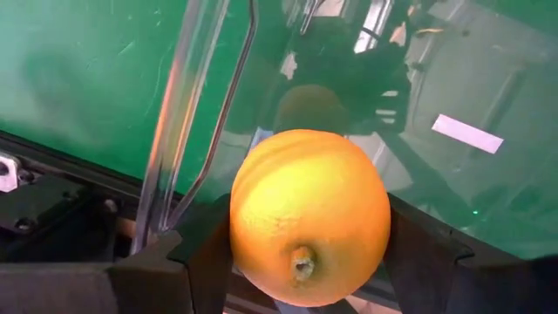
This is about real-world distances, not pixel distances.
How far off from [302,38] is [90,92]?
12.8cm

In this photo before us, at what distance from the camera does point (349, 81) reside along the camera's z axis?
0.15 m

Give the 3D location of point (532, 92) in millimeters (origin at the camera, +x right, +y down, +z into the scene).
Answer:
(126, -34, 140)

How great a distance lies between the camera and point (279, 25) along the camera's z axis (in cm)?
14.2

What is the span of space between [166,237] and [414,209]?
74mm

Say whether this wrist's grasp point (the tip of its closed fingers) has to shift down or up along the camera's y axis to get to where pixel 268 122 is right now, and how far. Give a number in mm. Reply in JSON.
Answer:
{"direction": "up", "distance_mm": 40}

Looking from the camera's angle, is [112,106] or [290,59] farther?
[112,106]

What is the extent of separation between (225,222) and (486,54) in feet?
0.48

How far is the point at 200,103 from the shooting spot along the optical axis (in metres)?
0.16

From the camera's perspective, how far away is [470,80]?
0.14m

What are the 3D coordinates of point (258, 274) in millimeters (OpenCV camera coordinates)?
(-7, 33, 81)

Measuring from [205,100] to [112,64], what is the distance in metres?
0.06

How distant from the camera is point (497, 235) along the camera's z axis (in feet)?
0.56

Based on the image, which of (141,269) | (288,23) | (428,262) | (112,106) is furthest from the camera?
(112,106)

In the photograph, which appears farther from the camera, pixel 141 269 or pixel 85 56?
pixel 85 56

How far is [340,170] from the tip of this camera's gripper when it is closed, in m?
0.03

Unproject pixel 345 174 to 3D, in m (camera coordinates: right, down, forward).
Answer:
(0.019, 0.004, 0.082)

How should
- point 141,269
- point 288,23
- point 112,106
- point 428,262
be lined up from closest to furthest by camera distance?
1. point 141,269
2. point 428,262
3. point 288,23
4. point 112,106

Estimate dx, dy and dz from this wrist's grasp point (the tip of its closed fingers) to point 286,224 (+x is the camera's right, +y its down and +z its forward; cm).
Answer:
(-0.9, -0.2, -3.3)

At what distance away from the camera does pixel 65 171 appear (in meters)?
0.18

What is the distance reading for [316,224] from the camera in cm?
7.7

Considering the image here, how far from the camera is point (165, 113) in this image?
0.544ft

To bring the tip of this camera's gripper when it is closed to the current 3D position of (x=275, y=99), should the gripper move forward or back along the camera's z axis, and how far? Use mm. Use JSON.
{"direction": "forward", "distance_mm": 46}

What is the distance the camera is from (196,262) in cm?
6.7

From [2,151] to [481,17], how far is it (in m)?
0.28

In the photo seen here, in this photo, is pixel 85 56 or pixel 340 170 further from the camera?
pixel 85 56

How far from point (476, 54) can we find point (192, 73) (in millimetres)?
147
